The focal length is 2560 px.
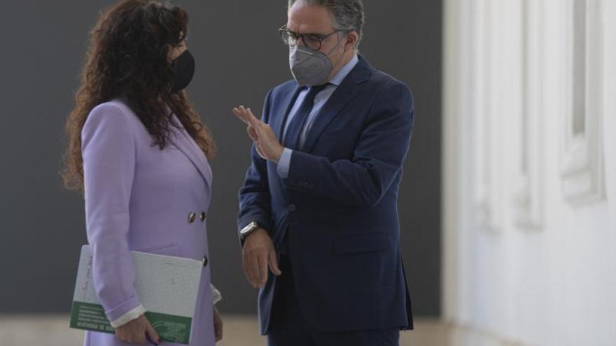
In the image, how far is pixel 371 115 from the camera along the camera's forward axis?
24.6 feet

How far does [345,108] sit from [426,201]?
1402 centimetres

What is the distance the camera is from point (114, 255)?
6.83 meters

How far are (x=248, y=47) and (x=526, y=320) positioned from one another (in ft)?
23.7

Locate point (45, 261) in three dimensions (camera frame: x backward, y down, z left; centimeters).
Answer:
(-2172, 75, 223)

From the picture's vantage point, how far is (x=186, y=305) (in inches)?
274

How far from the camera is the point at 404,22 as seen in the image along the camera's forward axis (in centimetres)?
2169

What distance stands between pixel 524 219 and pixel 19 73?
7999mm

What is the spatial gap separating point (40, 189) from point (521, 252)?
7269 millimetres

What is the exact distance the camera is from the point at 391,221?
757 centimetres

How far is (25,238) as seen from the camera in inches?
859

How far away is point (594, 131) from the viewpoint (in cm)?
1099

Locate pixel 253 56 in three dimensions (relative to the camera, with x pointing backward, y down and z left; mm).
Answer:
(-21844, -999, 464)

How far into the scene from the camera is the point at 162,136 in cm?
721

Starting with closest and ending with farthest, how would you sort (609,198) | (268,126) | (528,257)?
(268,126), (609,198), (528,257)

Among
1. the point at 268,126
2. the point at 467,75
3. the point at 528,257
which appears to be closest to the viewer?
the point at 268,126

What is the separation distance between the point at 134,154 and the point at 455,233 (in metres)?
14.5

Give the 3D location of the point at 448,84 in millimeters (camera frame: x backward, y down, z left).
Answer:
(-21500, -748, -1181)

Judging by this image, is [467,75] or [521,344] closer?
[521,344]

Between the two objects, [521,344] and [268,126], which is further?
[521,344]

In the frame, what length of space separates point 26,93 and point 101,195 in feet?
50.0

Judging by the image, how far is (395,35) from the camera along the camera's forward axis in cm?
2164

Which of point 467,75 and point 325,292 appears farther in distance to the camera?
point 467,75
